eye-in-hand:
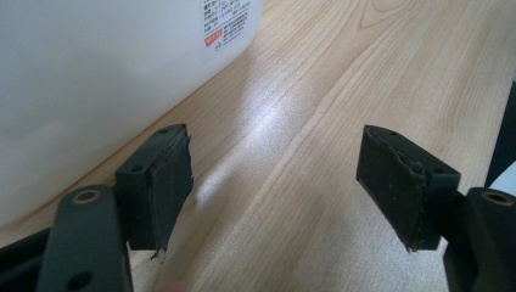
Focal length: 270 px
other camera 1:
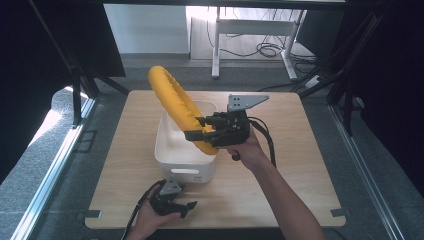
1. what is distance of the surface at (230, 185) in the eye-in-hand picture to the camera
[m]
0.119 m.
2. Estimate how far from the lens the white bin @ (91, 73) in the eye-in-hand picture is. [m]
0.080 m.
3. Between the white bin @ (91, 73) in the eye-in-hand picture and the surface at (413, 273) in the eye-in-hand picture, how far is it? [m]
0.142 m.
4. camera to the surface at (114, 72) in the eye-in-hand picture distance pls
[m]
0.087 m.
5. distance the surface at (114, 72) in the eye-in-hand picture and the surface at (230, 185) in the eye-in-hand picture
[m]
0.063 m.
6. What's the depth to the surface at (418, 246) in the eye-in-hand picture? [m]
0.076 m.
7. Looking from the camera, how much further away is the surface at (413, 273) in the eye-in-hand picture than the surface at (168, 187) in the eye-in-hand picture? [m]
0.031 m.
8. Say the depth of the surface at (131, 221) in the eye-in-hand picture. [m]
0.071 m.
